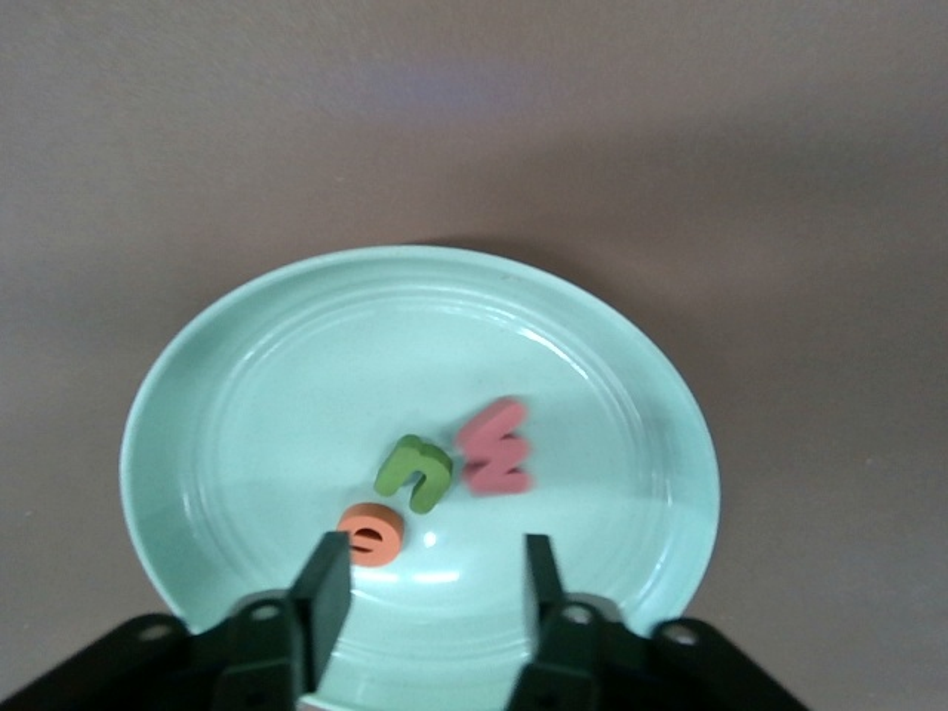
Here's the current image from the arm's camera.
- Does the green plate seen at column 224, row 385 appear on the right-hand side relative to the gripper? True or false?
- false
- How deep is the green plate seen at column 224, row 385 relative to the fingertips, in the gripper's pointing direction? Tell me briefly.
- Estimated 3.3 cm.
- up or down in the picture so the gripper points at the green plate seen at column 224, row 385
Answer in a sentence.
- The answer is up.
